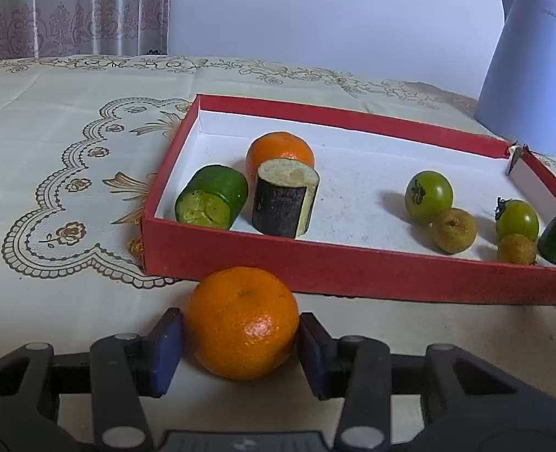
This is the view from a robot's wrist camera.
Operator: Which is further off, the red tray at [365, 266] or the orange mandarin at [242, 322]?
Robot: the red tray
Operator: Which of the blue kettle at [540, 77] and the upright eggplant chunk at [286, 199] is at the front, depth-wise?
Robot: the upright eggplant chunk
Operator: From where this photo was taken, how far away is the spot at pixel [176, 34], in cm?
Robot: 120.7 cm
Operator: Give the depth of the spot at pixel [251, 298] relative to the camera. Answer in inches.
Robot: 5.4 in
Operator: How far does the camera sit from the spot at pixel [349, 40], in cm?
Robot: 108.7 cm
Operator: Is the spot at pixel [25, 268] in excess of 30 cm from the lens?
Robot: no
